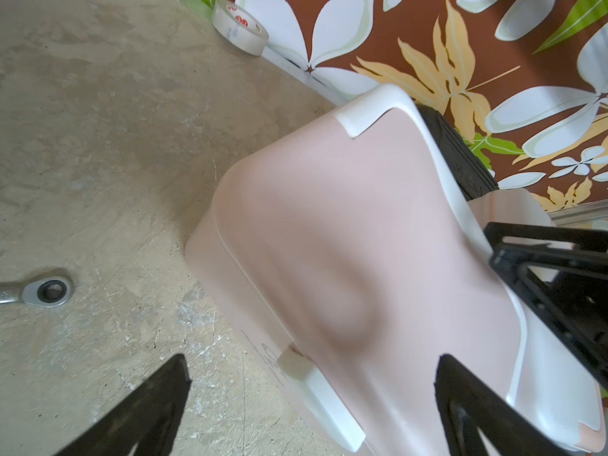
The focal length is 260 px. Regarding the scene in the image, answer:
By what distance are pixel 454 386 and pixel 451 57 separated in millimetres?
388

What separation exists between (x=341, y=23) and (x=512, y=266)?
0.318 meters

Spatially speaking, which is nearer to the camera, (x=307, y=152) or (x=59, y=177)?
(x=307, y=152)

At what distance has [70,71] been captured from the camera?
20.9 cm

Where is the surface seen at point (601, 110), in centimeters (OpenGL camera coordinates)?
(44.8, 16.6, -36.5)

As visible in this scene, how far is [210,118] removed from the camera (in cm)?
26.2

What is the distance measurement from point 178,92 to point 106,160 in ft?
0.300

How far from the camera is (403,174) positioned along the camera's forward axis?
0.468ft

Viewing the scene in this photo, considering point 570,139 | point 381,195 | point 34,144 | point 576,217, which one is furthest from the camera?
point 576,217

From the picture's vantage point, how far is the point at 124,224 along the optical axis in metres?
0.205

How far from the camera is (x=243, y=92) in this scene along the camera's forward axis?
0.288 meters

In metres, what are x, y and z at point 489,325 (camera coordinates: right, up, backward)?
(0.109, -0.054, -0.146)

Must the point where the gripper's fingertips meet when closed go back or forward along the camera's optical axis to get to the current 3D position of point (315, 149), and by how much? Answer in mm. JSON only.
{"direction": "forward", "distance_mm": 19}

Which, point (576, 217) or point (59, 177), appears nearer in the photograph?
point (59, 177)

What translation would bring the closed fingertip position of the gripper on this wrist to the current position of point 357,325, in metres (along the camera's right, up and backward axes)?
(0.019, 0.011, -0.010)

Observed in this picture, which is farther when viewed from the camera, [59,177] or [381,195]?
[59,177]

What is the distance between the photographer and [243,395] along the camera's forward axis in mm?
223

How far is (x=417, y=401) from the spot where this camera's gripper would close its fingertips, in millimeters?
53

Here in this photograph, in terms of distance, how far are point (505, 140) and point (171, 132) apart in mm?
534

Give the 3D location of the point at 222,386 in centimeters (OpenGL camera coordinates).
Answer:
(-6.7, -12.3, -21.6)

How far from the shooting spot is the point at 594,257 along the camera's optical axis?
4.55 inches

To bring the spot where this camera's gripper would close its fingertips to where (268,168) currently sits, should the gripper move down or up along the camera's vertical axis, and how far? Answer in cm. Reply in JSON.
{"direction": "up", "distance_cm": 7.1}

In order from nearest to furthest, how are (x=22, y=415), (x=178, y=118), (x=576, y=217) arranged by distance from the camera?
(x=22, y=415) → (x=178, y=118) → (x=576, y=217)

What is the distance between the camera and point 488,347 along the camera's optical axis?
5.52 inches

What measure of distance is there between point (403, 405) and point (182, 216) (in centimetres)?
20.8

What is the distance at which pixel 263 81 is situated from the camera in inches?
12.08

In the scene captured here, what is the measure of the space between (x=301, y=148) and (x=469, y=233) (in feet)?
0.421
